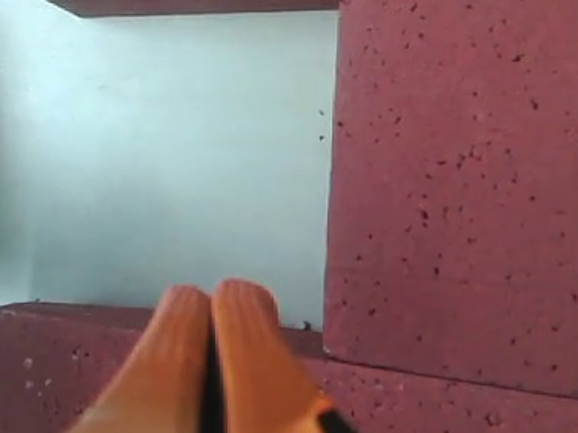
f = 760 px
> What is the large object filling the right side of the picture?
It is a dark red brick or block with a pitted surface.
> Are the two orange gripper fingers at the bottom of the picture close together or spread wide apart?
The two orange fingers are close together.
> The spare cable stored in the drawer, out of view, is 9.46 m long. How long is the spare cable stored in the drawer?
9.46 m
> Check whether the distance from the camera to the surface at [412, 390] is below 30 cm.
yep
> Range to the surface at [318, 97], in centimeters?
about 28.5 cm
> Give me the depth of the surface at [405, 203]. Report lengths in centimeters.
about 22.4 cm
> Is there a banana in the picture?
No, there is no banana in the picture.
